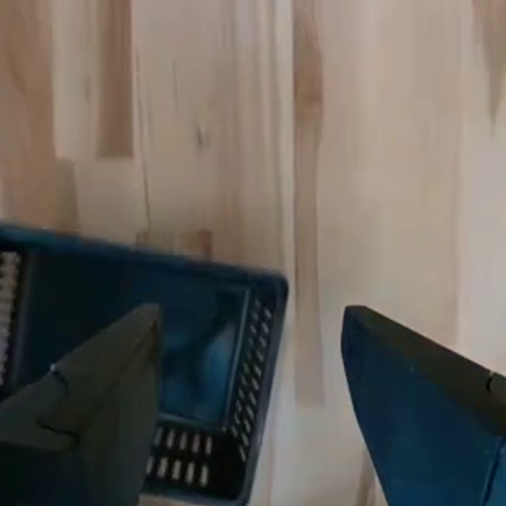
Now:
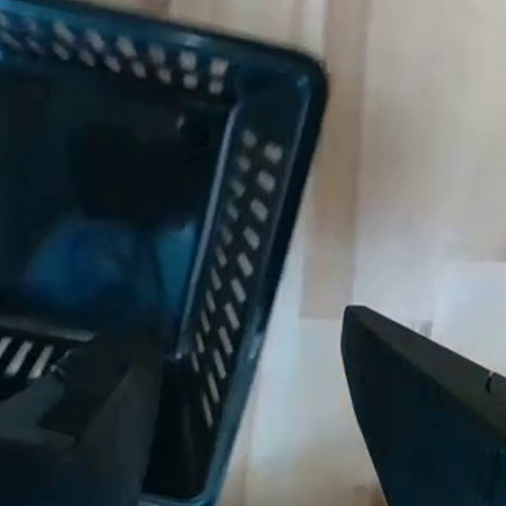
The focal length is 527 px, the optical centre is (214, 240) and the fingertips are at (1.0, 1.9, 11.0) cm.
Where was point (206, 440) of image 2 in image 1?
[241, 467]
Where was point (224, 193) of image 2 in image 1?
[246, 332]
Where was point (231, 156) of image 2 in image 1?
[248, 312]
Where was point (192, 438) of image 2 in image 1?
[233, 467]
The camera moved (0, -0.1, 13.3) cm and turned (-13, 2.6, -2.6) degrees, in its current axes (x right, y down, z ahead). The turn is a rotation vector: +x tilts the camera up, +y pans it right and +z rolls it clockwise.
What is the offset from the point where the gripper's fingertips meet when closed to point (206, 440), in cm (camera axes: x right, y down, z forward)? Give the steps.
Same point in image 1: (241, 467)
Lens distortion: small
Without the rotation = (241, 467) rotated by (13, -2.6, 2.6) degrees = (209, 336)
Shift in y = 336 − 440 = -104 px
Pixels from centre = 336 − 240 = 96 px
Depth = (focal length × move down − pixels from centre × move ahead) ÷ shift = (527 × (-0.1) − 96 × 13.3) ÷ (-104) = (-52.7 − 1276.8) ÷ (-104) = -1329.5 ÷ (-104) = 12.8 cm
Right of the camera = (x − centre x) × depth ÷ focal length = (206 − 214) × 12.8 ÷ 527 = -0.2 cm
Down from the camera = (y − centre y) × depth ÷ focal length = (440 − 240) × 12.8 ÷ 527 = 4.9 cm
Offset = (right, down, depth) − fingertips = (-0.2, 4.9, 12.8) − (1.0, 1.9, 11.0) = (-1.2, 3.0, 1.8) cm
Between the fingers? no
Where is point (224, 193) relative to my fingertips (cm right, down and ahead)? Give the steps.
Same point in image 1: (246, 332)
Lens distortion: small, but the shift is too small to rely on once the turn is undone
Estimated depth ≈ 15.5 cm
Right of the camera = (x − centre x) × depth ÷ focal length = (224 − 214) × 15.5 ÷ 527 = 0.3 cm
Down from the camera = (y − centre y) × depth ÷ focal length = (193 − 240) × 15.5 ÷ 527 = -1.4 cm
Offset = (right, down, depth) − fingertips = (0.3, -1.4, 15.5) − (1.0, 1.9, 11.0) = (-0.7, -3.3, 4.5) cm
Between the fingers? no
